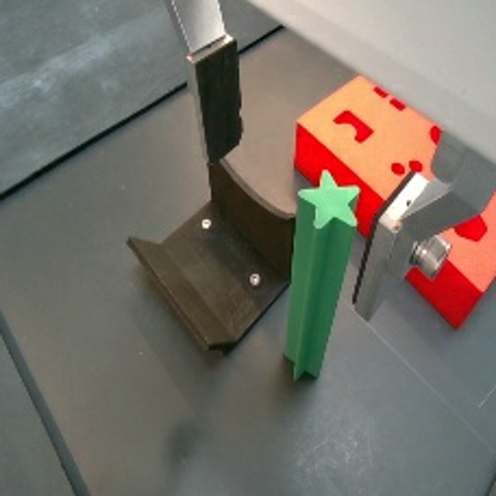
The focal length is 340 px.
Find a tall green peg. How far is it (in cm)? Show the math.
Pixel: (310, 292)
Edge pixels: (292, 273), (342, 278)
Size in pixels = √((342 - 292)² + (278 - 273)²) = 50 px
True size ≈ 3.3 cm
Depth = focal length · true size / size in pixels = 340 · 3.3 / 50 = 22.4 cm
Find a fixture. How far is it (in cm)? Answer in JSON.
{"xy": [220, 270], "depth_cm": 33.9}
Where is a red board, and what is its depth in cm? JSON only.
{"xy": [360, 153], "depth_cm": 35.6}
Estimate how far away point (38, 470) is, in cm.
24.2
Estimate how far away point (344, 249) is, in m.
0.191
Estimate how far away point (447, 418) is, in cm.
28.5
